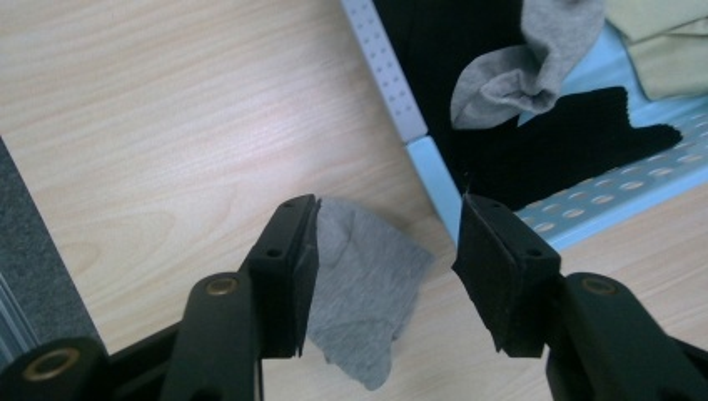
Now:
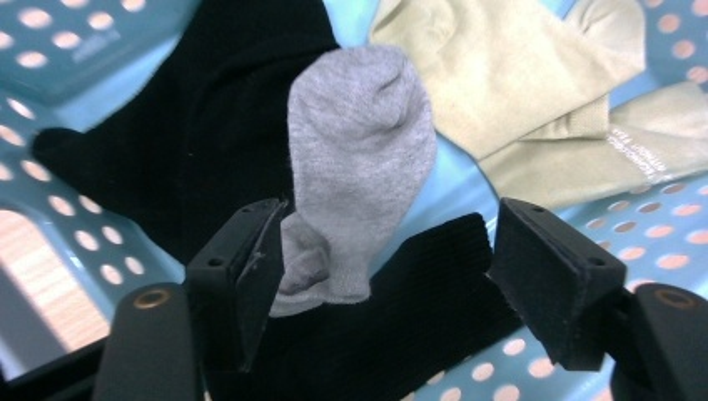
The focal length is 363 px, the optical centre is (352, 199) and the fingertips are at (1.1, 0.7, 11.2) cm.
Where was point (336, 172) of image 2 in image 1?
[548, 9]
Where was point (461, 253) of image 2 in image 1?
[604, 113]
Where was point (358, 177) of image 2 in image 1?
[560, 19]
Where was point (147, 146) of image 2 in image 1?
out of view
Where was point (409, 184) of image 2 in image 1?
[584, 42]
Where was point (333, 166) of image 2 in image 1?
[547, 4]
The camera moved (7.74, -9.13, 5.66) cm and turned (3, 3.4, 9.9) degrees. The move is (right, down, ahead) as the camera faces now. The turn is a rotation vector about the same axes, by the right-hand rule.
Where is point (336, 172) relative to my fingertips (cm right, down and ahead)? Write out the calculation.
Match in image 1: (548, 9)
Lens distortion: small
Corrected for the turn = (548, 9) rotated by (-3, -3.4, -9.9) degrees = (485, 10)
Shift in y = 10 - 172 = -162 px
Pixels from centre = 10 - 199 = -189 px
Depth = (focal length * move down - pixels from centre * move ahead) / shift = (363 * (-9.13) - (-189) * 5.66) / (-162) = (-3314.19 - (-1069.74)) / (-162) = -2244.45 / (-162) = 13.9 cm
Right of the camera = (x - centre x) * depth / focal length = (336 - 352) * 13.9 / 363 = -0.6 cm
Down from the camera = (y - centre y) * depth / focal length = (172 - 199) * 13.9 / 363 = -1.0 cm
From the fingertips = (right, down, depth) - fingertips = (-0.6, -1.0, 13.9) - (1.1, 0.7, 11.2) = (-1.7, -1.7, 2.7) cm
Would closing now pinch that exact spot? no
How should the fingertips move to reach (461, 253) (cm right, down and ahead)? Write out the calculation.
Match in image 1: (604, 113)
Lens distortion: small
Corrected for the turn = (604, 113) rotated by (-3, -3.4, -9.9) degrees = (555, 98)
Shift in y = 98 - 253 = -155 px
Pixels from centre = 98 - 199 = -101 px
Depth = (focal length * move down - pixels from centre * move ahead) / shift = (363 * (-9.13) - (-101) * 5.66) / (-155) = (-3314.19 - (-571.66)) / (-155) = -2742.53 / (-155) = 17.7 cm
Right of the camera = (x - centre x) * depth / focal length = (461 - 352) * 17.7 / 363 = 5.3 cm
Down from the camera = (y - centre y) * depth / focal length = (253 - 199) * 17.7 / 363 = 2.6 cm
From the fingertips = (right, down, depth) - fingertips = (5.3, 2.6, 17.7) - (1.1, 0.7, 11.2) = (4.2, 1.9, 6.5) cm
Would closing now pinch that exact spot? no
